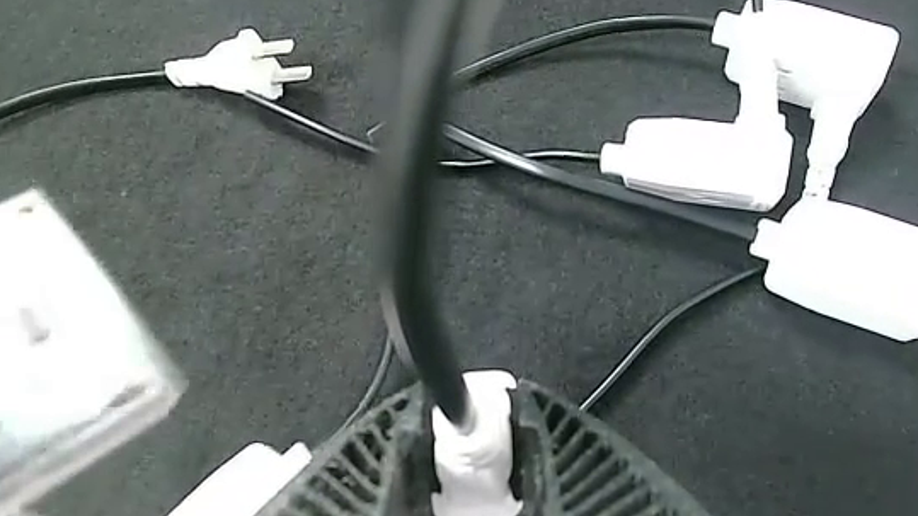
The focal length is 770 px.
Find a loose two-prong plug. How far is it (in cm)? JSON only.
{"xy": [232, 68], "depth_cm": 26.9}
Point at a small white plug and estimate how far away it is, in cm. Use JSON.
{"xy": [472, 455], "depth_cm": 12.5}
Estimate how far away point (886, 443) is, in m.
0.222
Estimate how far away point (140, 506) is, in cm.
22.7
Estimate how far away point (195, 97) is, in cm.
27.8
